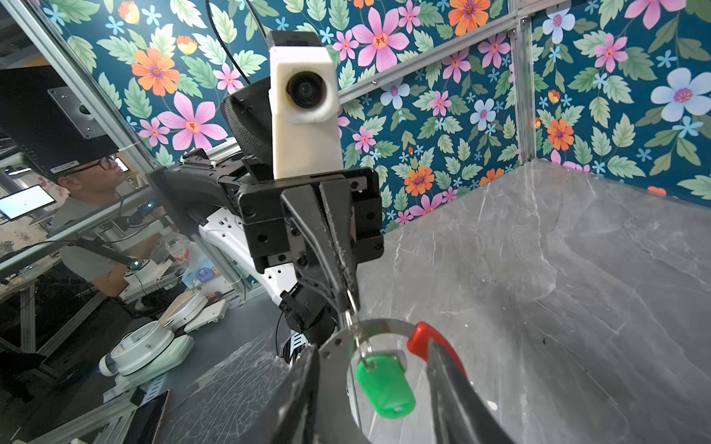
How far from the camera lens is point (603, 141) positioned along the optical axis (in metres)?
0.62

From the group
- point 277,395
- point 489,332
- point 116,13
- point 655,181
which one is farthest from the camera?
point 655,181

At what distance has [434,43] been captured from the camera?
672 millimetres

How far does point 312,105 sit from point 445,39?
2.274ft

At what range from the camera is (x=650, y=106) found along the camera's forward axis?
50.5 centimetres

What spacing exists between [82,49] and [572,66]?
109.5 cm

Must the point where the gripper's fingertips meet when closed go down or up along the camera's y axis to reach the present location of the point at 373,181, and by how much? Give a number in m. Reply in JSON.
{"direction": "up", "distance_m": 0.075}

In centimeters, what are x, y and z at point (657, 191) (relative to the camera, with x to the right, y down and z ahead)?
(62.1, -4.6, 54.4)

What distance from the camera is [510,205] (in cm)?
66.5

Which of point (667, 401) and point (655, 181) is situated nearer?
point (667, 401)

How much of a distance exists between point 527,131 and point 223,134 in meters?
0.90

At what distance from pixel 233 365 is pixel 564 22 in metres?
1.07

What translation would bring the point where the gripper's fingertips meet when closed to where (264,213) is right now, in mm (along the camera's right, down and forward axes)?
(-69, -51, 69)

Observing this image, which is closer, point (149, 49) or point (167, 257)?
point (149, 49)

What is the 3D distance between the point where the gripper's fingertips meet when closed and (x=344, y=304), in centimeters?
2.6

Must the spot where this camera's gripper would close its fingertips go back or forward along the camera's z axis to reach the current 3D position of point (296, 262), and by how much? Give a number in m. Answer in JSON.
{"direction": "forward", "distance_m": 0.080}

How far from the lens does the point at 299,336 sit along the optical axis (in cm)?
56.1

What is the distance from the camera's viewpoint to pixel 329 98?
14.2 cm

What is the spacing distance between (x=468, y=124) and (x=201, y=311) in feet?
3.18

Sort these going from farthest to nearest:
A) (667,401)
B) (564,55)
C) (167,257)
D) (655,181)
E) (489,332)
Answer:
1. (167,257)
2. (564,55)
3. (655,181)
4. (489,332)
5. (667,401)

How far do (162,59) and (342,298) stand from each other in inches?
28.46

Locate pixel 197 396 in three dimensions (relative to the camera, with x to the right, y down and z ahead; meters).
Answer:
(-0.375, 0.364, 0.532)

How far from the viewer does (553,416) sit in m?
0.32

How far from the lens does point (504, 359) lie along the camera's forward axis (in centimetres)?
38.5

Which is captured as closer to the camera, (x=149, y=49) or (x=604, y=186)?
(x=149, y=49)

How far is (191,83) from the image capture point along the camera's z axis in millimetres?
578

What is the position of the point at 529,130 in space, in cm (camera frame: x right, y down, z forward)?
(50.5, -25.3, 80.8)
